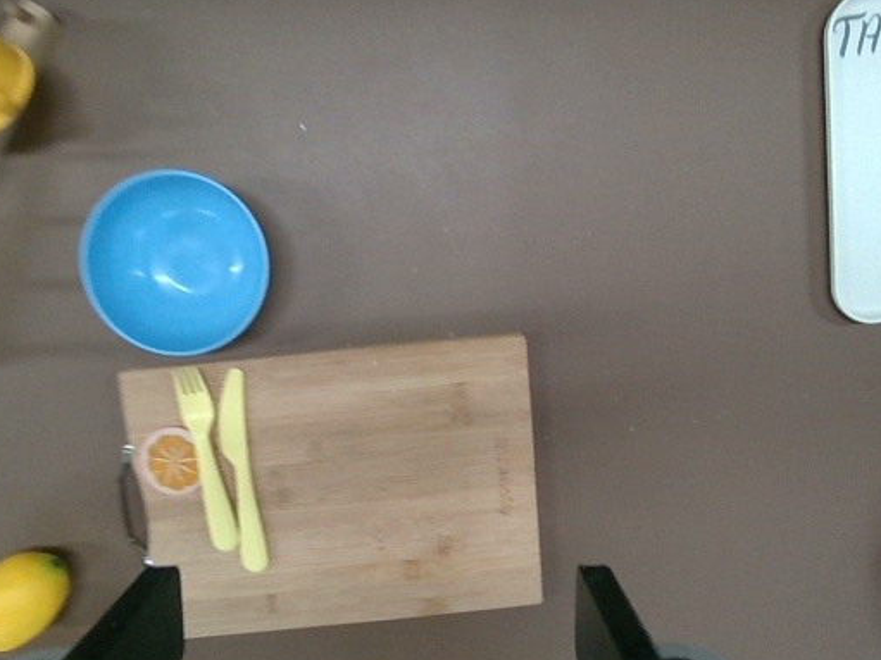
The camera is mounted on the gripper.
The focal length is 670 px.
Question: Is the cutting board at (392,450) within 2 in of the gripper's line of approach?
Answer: No

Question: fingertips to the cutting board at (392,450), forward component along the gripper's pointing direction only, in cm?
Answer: 37.9 cm

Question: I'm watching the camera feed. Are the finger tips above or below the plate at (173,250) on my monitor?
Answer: Below

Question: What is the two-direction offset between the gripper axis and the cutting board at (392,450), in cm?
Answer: 1.5 cm to the left, 7.2 cm down

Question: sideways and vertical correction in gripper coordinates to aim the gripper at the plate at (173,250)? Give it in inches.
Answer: 7.3 in to the left, 3.6 in up

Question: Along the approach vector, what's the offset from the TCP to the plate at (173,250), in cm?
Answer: 36.4 cm

